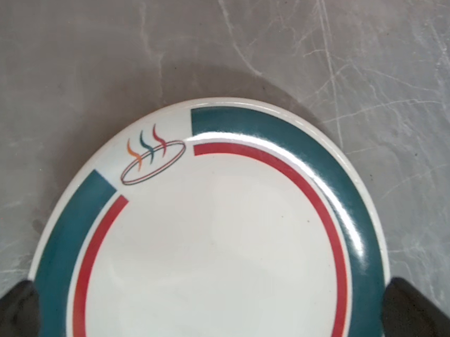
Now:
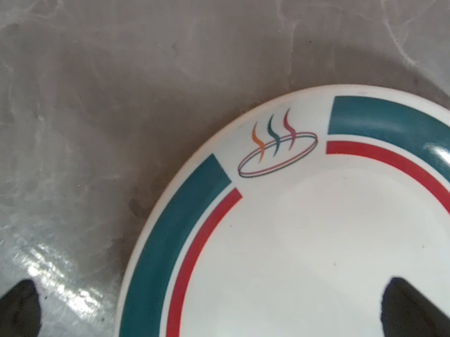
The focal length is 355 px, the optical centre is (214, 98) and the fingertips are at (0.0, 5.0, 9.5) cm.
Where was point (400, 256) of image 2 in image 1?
[265, 227]
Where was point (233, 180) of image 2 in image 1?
[118, 189]
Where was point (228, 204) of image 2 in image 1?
[117, 209]
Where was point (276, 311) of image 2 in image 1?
[170, 291]
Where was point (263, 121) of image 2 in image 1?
[134, 136]
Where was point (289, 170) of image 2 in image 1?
[166, 173]
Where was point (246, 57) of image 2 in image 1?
[123, 87]
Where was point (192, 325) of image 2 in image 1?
[96, 317]
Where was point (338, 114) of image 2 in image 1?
[198, 123]
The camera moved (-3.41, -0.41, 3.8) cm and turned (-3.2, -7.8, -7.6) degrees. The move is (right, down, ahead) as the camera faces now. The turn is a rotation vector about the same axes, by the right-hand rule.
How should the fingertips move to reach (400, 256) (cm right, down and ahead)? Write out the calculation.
In image 1: (265, 227)
Lens distortion: small
Without the rotation = (265, 227) rotated by (3.2, 7.8, 7.6) degrees = (297, 217)
Disparity in x = 297 - 400 = -103 px
Pixels from centre = 297 - 214 = 83 px
Depth = (focal length * move right - pixels from centre * move ahead) / disparity = (355 * (-3.41) - 83 * 3.8) / (-103) = (-1210.55 - 315.4) / (-103) = -1525.95 / (-103) = 14.8 cm
Right of the camera: about 7.8 cm
Down from the camera: about 6.2 cm
From the fingertips = (right, down, depth) - fingertips = (7.8, 6.2, 14.8) - (0.0, 5.0, 9.5) = (7.8, 1.2, 5.3) cm
Would the fingertips close on that exact spot? no
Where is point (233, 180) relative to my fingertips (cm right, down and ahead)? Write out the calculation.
In image 1: (118, 189)
Lens distortion: small
Without the rotation = (118, 189) rotated by (3.2, 7.8, 7.6) degrees = (160, 156)
Disparity in x = 160 - 233 = -73 px
Pixels from centre = 160 - 214 = -54 px
Depth = (focal length * move right - pixels from centre * move ahead) / disparity = (355 * (-3.41) - (-54) * 3.8) / (-73) = (-1210.55 - (-205.2)) / (-73) = -1005.35 / (-73) = 13.8 cm
Right of the camera: about 0.7 cm
Down from the camera: about 3.0 cm
From the fingertips = (right, down, depth) - fingertips = (0.7, 3.0, 13.8) - (0.0, 5.0, 9.5) = (0.7, -2.0, 4.3) cm
Would the fingertips close on that exact spot? no
